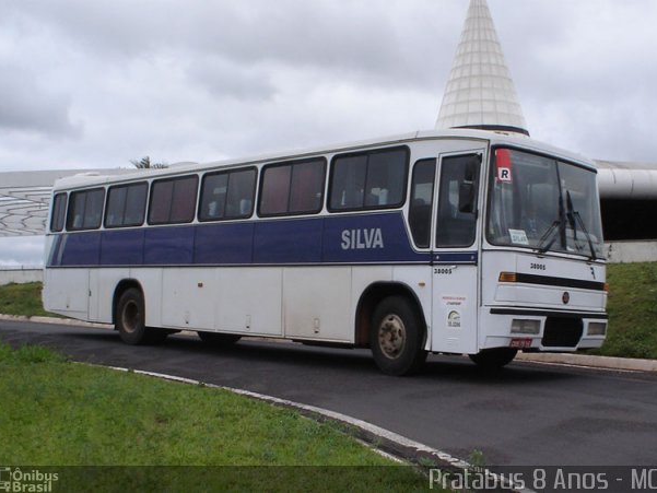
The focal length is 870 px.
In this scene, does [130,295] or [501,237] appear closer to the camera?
[501,237]

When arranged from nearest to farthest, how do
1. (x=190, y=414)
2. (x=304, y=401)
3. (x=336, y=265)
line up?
(x=190, y=414), (x=304, y=401), (x=336, y=265)

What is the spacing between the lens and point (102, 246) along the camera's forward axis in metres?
18.5

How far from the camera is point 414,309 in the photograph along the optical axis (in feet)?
38.8

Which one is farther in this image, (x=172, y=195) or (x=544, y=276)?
(x=172, y=195)

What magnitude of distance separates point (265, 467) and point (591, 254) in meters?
7.31

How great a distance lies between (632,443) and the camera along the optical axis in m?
7.36

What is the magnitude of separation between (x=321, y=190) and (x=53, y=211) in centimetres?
943

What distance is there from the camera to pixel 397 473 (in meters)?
5.91

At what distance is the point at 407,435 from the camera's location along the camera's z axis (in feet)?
25.7

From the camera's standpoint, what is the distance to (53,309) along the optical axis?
65.2 ft

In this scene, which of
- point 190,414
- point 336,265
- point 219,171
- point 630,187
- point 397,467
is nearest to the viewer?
point 397,467

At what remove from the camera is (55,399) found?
8603mm

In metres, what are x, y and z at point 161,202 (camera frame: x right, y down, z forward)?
(-3.29, -0.86, 17.03)

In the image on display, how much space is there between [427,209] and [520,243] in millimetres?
1364

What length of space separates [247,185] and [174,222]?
233 centimetres

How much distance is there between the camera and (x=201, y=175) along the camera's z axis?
52.8 ft

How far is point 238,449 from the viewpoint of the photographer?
6.57 meters

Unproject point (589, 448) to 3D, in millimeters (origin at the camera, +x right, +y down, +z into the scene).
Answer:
(2161, 1673, 7163)

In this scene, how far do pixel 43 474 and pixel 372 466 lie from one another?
87.6 inches

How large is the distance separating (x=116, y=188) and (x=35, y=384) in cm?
931

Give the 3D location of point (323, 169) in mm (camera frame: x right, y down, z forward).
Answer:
(-84, -1180, 13352)

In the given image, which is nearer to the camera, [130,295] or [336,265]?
[336,265]
